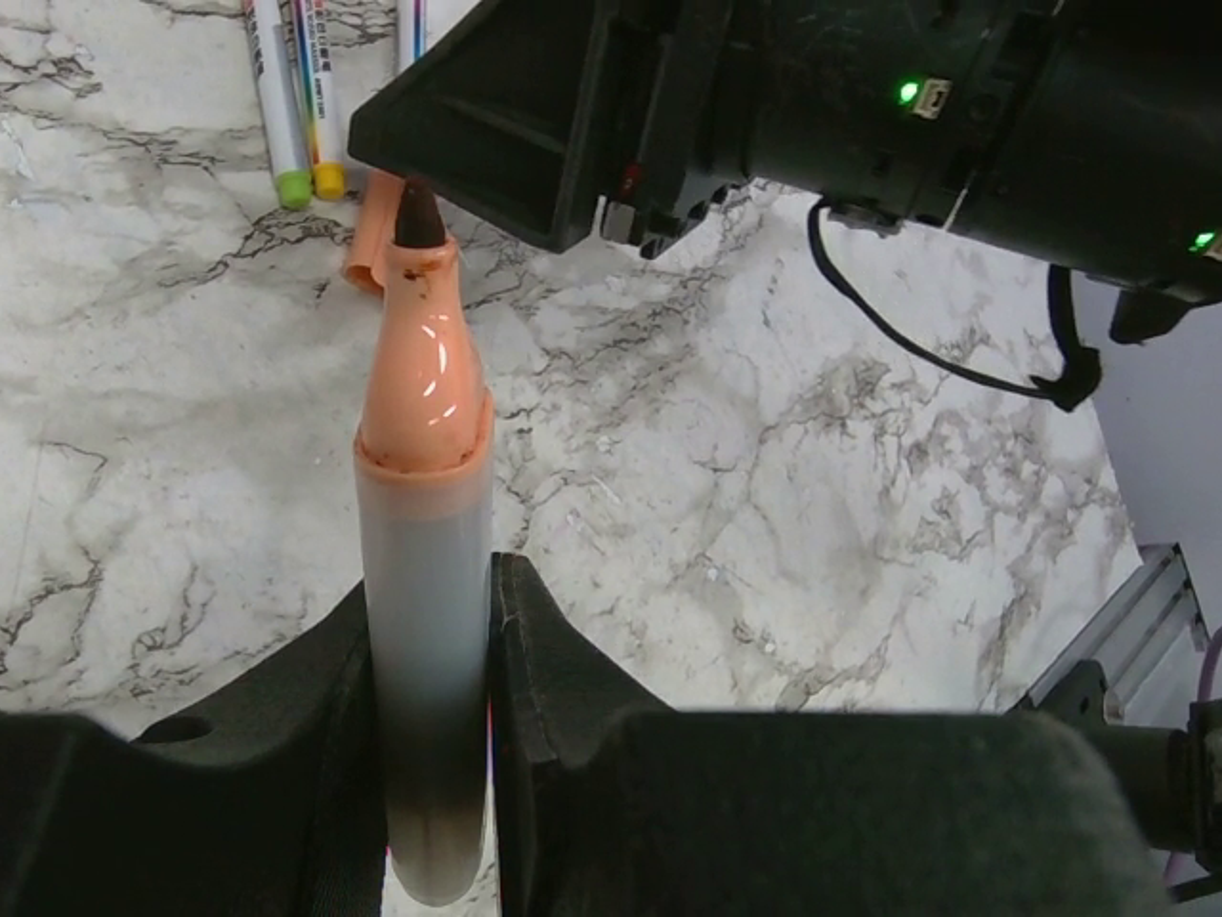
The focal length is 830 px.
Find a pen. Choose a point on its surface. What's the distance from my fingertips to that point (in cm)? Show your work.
Where the fingertips would meet: at (448, 572), depth ≈ 14.9 cm
Pen: at (426, 507), depth ≈ 8.4 cm
Ahead = object depth − fingertip depth = 8.4 − 14.9 = -6.5 cm
Right of the fingertips ≈ 0.1 cm
Down from the fingertips ≈ -1.5 cm
Distance = √(ahead² + right² + down²) = √((-6.5)² + 0.1² + (-1.5)²) = 6.7 cm
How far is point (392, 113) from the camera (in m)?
0.224
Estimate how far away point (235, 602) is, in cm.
22.1
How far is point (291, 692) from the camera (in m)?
0.084
